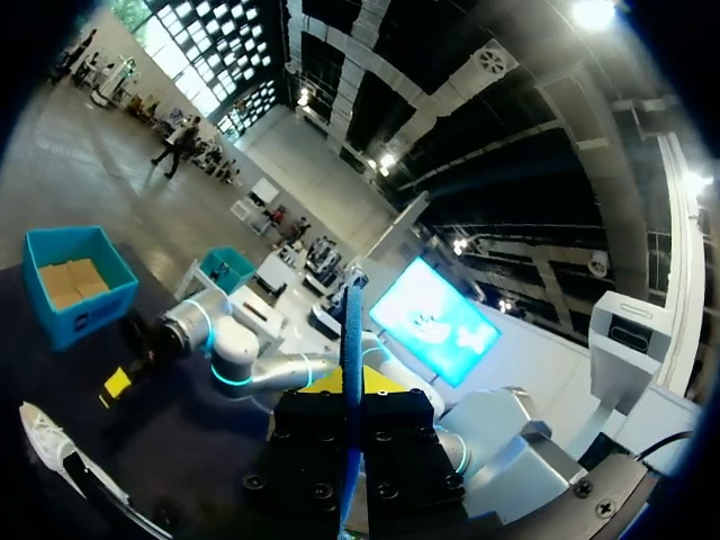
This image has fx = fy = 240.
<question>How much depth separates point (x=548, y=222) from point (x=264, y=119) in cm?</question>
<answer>337 centimetres.</answer>
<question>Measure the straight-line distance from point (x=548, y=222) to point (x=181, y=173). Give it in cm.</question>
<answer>My estimate is 1020 centimetres.</answer>
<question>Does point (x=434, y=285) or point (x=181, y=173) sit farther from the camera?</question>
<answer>It's point (x=181, y=173).</answer>
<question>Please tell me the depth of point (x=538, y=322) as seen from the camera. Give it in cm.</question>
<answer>I'd estimate 659 centimetres.</answer>
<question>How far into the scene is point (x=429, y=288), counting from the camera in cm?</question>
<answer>It's 188 centimetres away.</answer>
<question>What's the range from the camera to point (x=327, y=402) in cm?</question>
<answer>About 8 centimetres.</answer>
